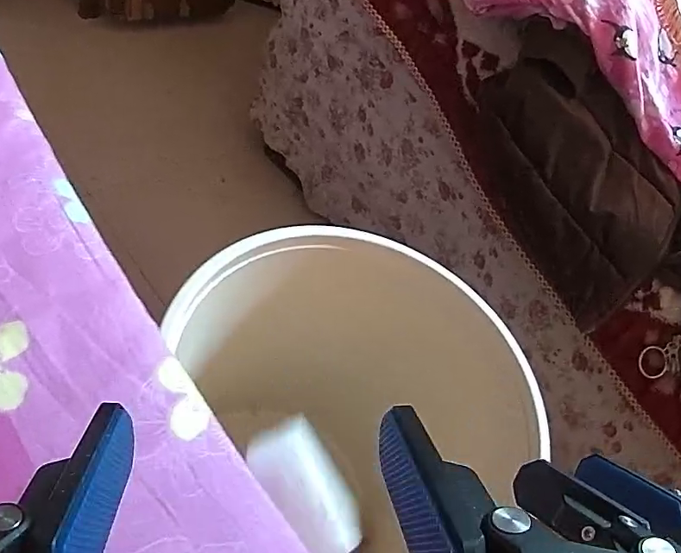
Query: i need the depth for the point at 668,386
A) 31.8 centimeters B) 48.1 centimeters
Result: B
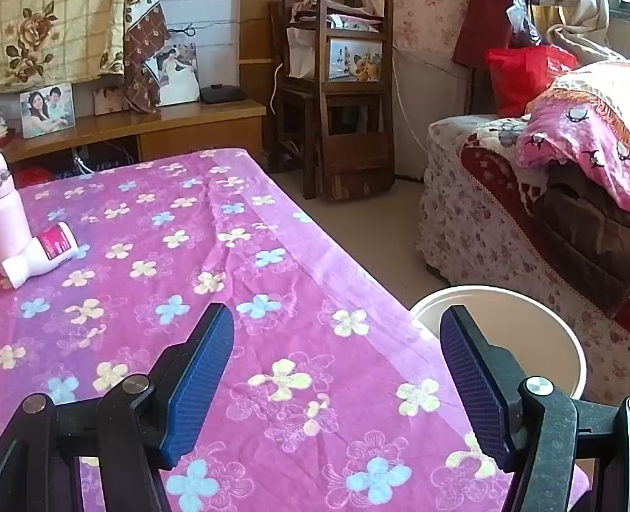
Query: i need the depth for the point at 296,141
A) 177.8 centimeters B) 262.0 centimeters
Result: A
